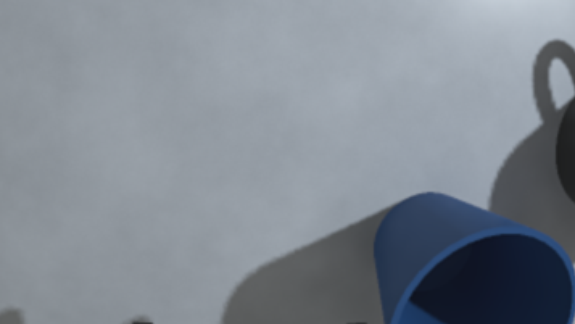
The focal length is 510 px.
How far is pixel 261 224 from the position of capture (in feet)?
0.920

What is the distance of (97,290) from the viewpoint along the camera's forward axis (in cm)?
28.5

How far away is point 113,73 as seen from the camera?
0.845 ft

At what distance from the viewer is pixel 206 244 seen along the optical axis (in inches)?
11.07

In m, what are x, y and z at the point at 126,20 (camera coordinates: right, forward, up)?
(-0.083, 0.252, 0.075)

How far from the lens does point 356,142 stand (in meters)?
0.273

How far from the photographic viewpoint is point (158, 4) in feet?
0.823

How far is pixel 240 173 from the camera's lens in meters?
0.273

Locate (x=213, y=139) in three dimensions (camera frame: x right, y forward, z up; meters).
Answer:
(-0.039, 0.268, 0.012)

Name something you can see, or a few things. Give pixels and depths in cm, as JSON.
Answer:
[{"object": "cup", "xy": [469, 300], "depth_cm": 26.8}]

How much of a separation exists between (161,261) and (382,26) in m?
0.178

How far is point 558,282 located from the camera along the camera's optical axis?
0.677ft
